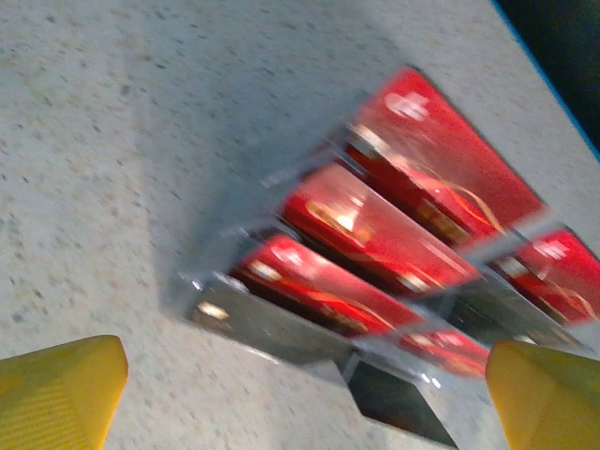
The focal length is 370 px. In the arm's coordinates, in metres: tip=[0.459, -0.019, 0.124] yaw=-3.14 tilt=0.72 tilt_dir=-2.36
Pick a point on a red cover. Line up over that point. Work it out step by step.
Red cover: at (334, 208)
Spot straight below the gripper: (213, 305)
Gap right in the image ≈ 0.029 m
Gap up in the image ≈ 0.040 m
Image right, in the arm's axes = (cos(yaw), sin(yaw)) = (cos(-3.14), sin(-3.14)) = (-1.000, -0.002)
Image up, in the arm's axes = (-sin(yaw), cos(yaw)) = (0.002, -1.000)
Move = gap right · image right + gap up · image up = 0.029 · (-1.000, -0.002) + 0.040 · (0.002, -1.000) = (-0.029, -0.040) m
Goal = tip + move = (0.459, -0.019) + (-0.029, -0.040) = (0.430, -0.059) m
Distance to move = √((-0.029)² + (-0.040)²) = 0.049 m
Lined up before the move (within 0.02 m)? 0.049 ≥ 0.02, so no
